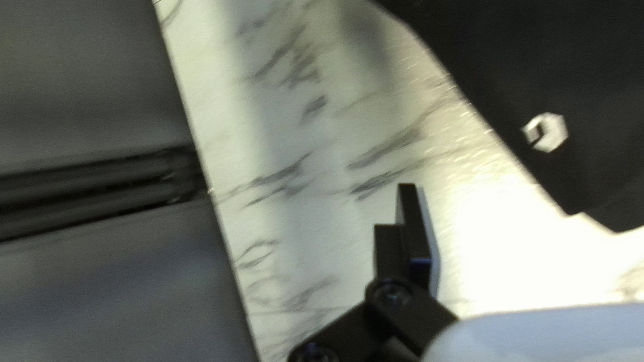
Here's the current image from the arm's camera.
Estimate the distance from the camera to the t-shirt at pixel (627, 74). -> Depth: 8.6 in.
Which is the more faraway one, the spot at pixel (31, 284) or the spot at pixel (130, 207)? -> It would be the spot at pixel (130, 207).
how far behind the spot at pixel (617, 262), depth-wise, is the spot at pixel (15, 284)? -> The spot at pixel (15, 284) is farther by 2.5 in.
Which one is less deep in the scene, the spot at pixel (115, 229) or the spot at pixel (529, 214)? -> The spot at pixel (529, 214), by the look of it.
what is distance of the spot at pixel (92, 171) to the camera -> It's 15.6 in away.
